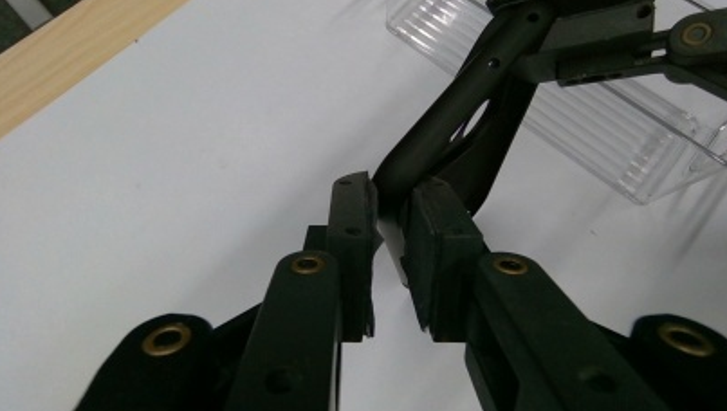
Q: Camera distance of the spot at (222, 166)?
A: 29.4 centimeters
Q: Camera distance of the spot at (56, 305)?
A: 25.9 centimeters
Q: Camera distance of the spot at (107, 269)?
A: 26.7 centimeters
